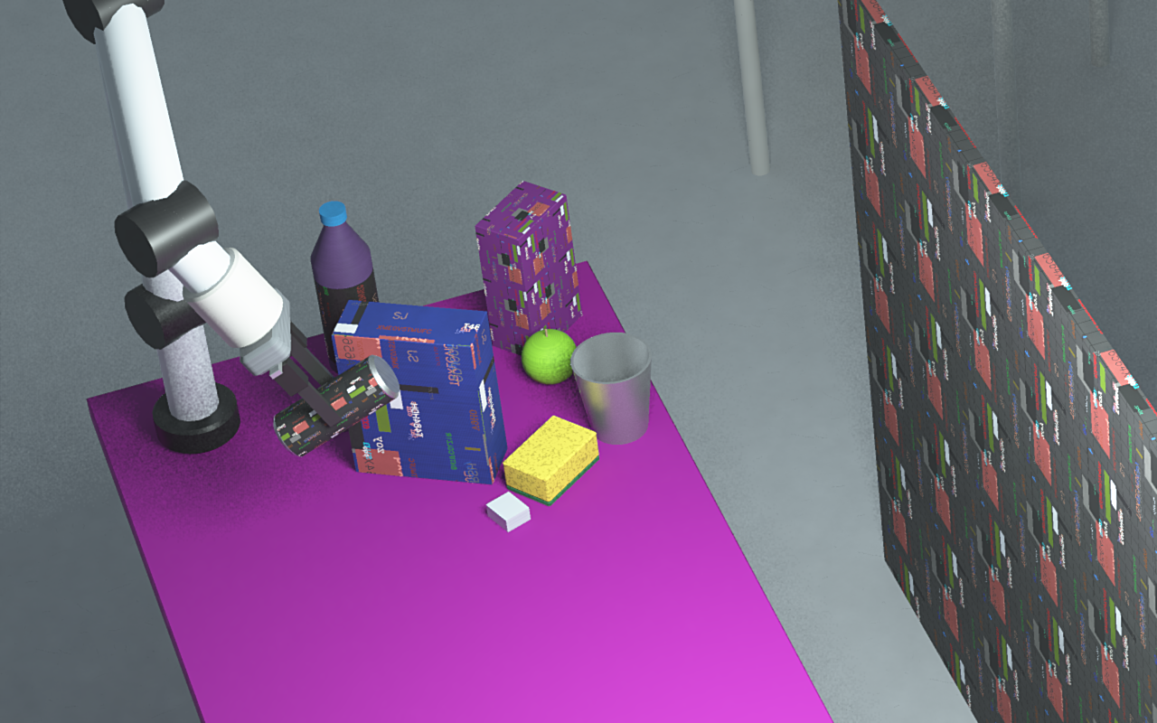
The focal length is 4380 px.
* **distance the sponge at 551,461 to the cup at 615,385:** 0.4 feet
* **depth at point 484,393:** 15.6 feet
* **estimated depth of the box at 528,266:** 16.1 feet
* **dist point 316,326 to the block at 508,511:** 4.4 feet
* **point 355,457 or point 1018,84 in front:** point 355,457
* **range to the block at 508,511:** 15.6 feet
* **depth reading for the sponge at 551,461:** 15.7 feet
